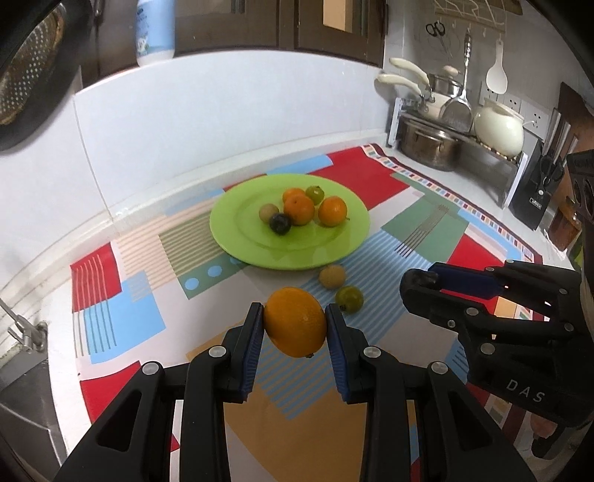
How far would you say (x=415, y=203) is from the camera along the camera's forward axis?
0.376 metres

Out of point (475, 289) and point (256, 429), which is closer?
point (475, 289)

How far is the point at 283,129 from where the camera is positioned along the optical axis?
388mm

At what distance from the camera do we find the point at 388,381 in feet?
0.200

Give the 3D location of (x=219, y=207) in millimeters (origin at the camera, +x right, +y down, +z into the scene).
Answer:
(-108, -64, 314)

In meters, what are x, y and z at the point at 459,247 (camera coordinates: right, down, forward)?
(0.261, -0.006, 0.291)

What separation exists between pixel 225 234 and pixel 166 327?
13.3 centimetres

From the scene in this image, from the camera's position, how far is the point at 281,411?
0.150 meters

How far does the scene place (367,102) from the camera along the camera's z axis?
1.554 ft

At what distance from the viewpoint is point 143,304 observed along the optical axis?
216 mm

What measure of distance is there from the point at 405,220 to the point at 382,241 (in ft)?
0.262

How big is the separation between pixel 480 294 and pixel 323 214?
0.696ft

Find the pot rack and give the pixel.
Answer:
(521, 179)

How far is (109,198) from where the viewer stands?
248 mm

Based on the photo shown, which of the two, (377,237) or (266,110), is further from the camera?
(266,110)

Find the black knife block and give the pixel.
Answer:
[535,193]

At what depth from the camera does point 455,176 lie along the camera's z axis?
1.668ft

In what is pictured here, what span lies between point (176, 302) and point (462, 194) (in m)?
0.608

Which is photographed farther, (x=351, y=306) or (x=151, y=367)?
(x=351, y=306)
